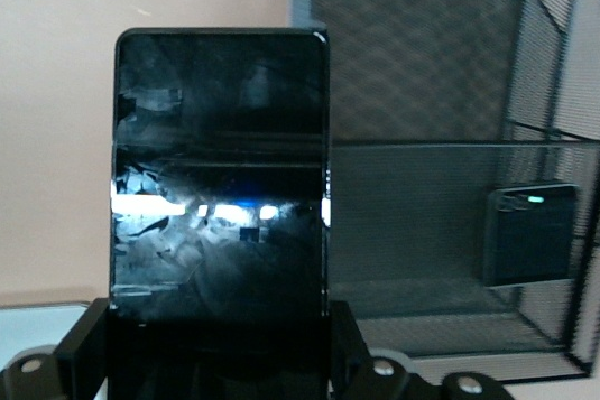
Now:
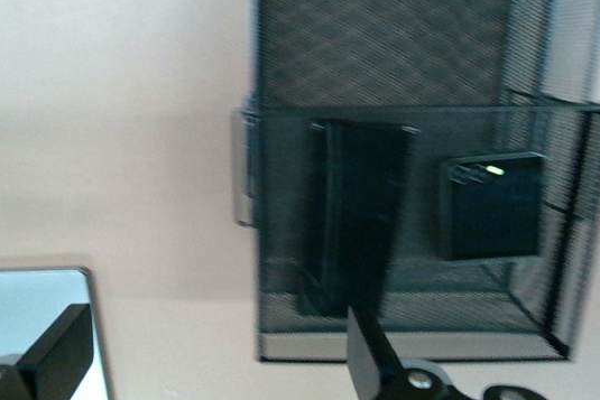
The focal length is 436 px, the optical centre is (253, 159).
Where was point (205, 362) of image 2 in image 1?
hidden
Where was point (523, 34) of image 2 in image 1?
[530, 72]
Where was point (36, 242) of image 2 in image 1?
[36, 276]
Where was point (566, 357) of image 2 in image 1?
[588, 375]
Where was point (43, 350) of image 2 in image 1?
on the gripper
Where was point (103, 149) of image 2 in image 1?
hidden
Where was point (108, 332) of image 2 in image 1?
hidden
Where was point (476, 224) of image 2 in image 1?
[515, 252]
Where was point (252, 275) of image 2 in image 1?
hidden
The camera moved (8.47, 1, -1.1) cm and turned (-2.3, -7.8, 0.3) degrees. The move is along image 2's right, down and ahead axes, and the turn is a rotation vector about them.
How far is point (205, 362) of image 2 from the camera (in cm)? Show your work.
Match in image 1: hidden, so can't triangulate
Estimated depth ≈ 52.1 cm
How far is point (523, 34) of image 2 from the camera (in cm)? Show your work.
Match in image 1: (530, 72)
Lens distortion: small
Without the rotation = (530, 72) rotated by (2.3, 7.8, -0.3) degrees = (625, 42)
Shift in x = 625 − 523 = 102 px
Pixels from centre = 625 − 253 = 372 px
Depth = (focal length × move right − pixels from centre × move ahead) / shift = (436 × 8.47 − 372 × (-1.1)) / 102 = (3692.92 − (-409.2)) / 102 = 4102.12 / 102 = 40.2 cm
